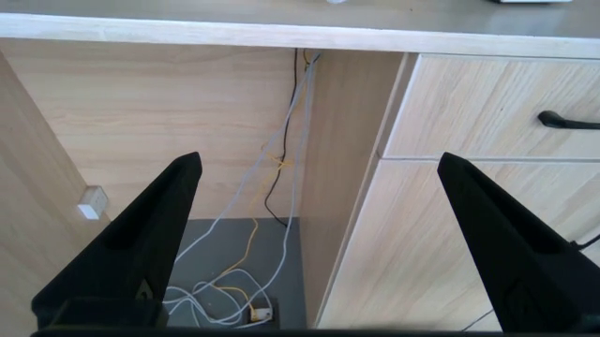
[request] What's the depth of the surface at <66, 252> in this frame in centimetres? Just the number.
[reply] 103
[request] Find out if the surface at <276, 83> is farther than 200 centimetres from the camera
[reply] no
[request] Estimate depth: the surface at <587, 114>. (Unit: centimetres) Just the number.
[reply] 34
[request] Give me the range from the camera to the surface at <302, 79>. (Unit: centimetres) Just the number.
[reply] 86
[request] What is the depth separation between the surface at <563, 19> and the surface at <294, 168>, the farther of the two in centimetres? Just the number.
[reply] 82
